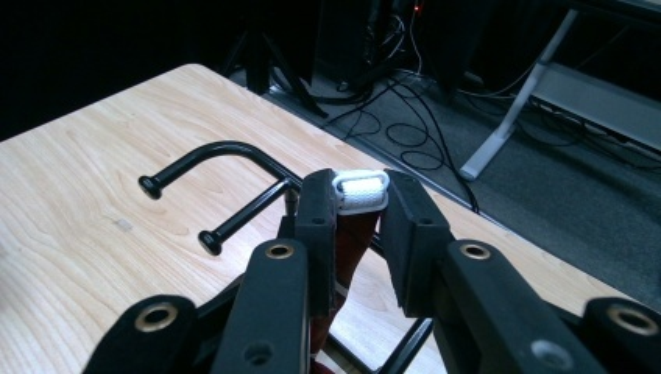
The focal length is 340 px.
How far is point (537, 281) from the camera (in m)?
0.358
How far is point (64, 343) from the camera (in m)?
0.284
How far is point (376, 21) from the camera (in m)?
1.581
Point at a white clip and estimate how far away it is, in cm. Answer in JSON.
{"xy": [359, 184], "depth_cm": 10.1}
